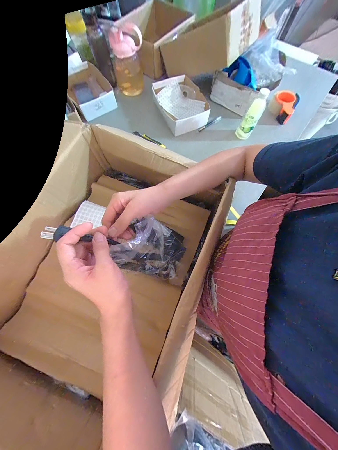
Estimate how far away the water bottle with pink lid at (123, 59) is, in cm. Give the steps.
Edge pixels: (125, 23), (126, 96)
True size: about 30.4 cm
Apparent size = sqrt((126 - 125)^2 + (96 - 23)^2) = 73 px
Focal length: about 160 px
Depth = focal length * true size / apparent size = 160 * 30.4 / 73 = 66.6 cm
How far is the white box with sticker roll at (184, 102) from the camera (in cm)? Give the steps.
Edge pixels: (167, 78), (197, 130)
True size: about 25.7 cm
Apparent size = sqrt((197 - 167)^2 + (130 - 78)^2) = 60 px
Depth = focal length * true size / apparent size = 160 * 25.7 / 60 = 68.5 cm
